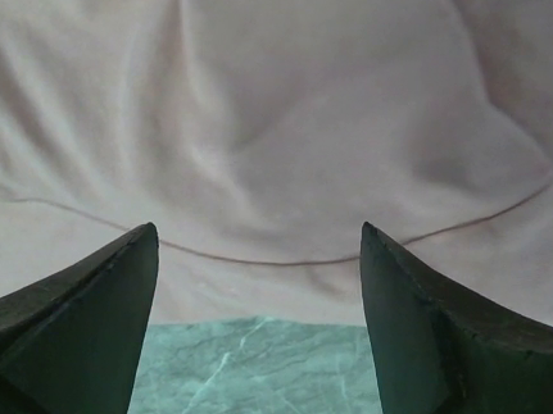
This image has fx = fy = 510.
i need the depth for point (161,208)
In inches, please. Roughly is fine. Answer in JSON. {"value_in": 9}
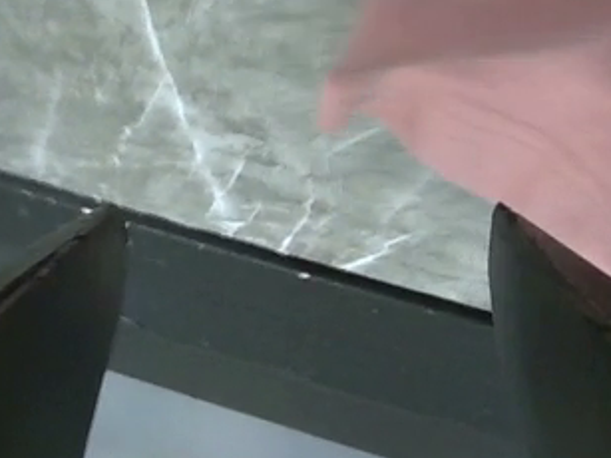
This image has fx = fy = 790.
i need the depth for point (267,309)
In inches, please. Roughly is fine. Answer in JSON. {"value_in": 11}
